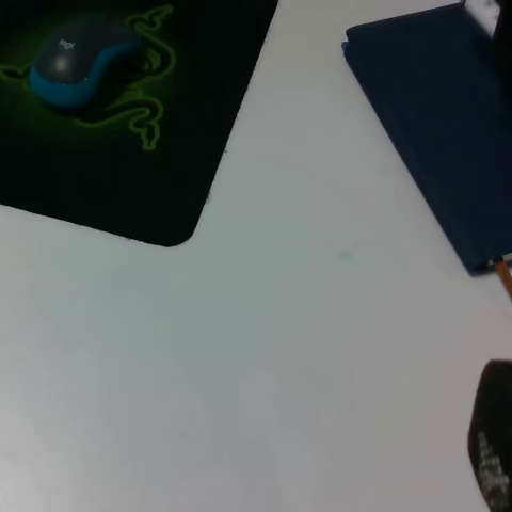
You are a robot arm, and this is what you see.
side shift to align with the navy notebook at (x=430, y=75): Right by 17.7 centimetres
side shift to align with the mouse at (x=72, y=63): Left by 7.3 centimetres
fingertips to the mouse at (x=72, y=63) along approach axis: 36.5 centimetres
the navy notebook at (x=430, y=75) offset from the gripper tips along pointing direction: 36.9 centimetres
